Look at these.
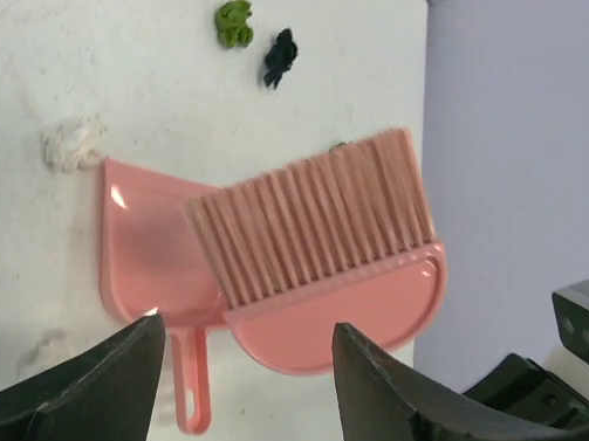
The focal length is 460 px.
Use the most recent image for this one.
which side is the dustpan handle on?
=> Left.
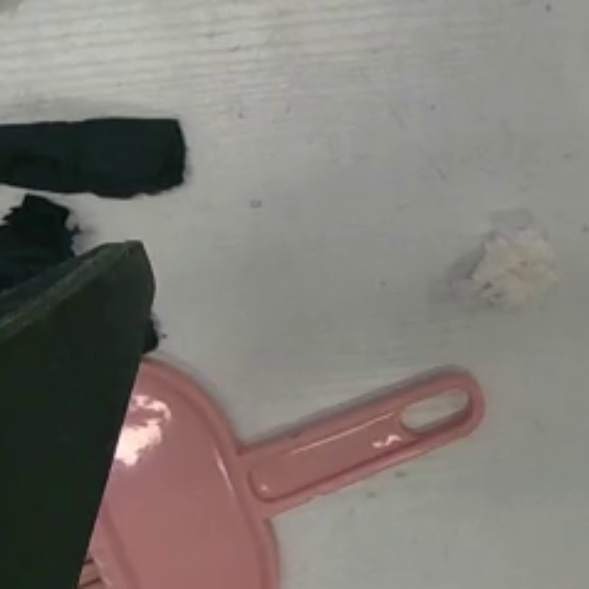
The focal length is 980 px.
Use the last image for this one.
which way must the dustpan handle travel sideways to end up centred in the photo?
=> Left.
